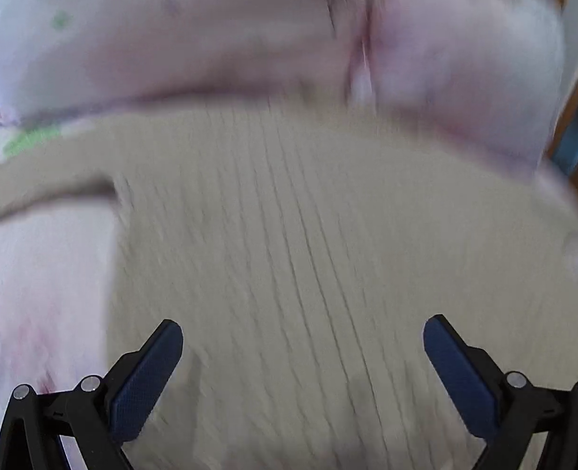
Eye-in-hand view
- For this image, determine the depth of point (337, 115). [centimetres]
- 37.0 cm
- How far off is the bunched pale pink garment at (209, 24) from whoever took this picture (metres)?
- 0.250 m
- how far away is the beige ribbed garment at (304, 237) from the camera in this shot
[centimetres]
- 21.3 cm
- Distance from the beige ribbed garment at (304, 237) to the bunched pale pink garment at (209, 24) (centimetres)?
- 25.4 cm
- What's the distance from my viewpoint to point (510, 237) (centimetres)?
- 28.7 cm
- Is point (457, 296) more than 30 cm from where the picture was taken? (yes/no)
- No
